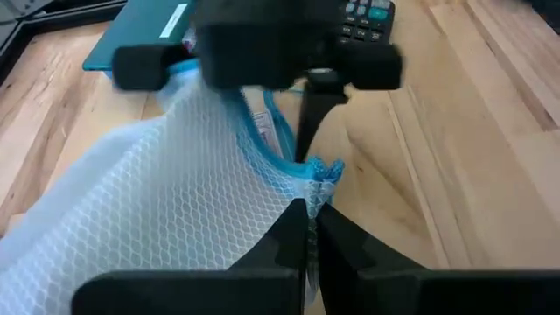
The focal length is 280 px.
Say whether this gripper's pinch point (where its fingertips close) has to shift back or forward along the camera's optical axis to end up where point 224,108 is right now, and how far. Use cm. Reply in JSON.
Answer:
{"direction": "forward", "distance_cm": 6.7}

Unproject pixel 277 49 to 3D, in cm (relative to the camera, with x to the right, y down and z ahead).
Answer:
(-0.2, -5.0, 12.7)

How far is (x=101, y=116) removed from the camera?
13.75 inches

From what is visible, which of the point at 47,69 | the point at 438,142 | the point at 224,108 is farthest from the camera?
the point at 47,69

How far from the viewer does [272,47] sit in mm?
127

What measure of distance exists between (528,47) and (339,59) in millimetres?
275

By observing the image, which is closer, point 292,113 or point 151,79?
point 151,79

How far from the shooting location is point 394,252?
0.07 metres

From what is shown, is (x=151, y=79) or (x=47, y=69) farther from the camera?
(x=47, y=69)

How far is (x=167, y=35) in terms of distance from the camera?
327 millimetres

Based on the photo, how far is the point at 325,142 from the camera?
283 mm

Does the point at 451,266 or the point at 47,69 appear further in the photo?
the point at 47,69

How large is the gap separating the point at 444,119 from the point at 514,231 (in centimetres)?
11.4

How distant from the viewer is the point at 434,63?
31.6 centimetres

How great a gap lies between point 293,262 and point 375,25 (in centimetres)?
34.5

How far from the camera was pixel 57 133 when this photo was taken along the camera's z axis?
346 millimetres

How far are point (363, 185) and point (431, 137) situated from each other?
3.28 inches

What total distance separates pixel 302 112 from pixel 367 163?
97 millimetres

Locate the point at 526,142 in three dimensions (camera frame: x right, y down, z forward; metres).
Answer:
(0.218, -0.016, 0.251)

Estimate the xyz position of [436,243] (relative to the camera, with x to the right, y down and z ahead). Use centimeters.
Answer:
(12.0, 6.5, 21.9)

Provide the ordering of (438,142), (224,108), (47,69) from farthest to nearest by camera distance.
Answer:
(47,69)
(438,142)
(224,108)

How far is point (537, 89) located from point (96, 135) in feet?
1.57

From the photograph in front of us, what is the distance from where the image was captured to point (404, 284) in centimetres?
4.0

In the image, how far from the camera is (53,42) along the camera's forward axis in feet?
1.51

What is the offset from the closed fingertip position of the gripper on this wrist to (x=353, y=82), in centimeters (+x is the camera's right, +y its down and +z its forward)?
(3.5, -6.8, 7.0)

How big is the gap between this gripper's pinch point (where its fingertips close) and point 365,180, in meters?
0.16

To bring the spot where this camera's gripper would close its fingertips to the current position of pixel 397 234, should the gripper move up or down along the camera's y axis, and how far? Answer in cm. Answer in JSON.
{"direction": "down", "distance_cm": 4.1}
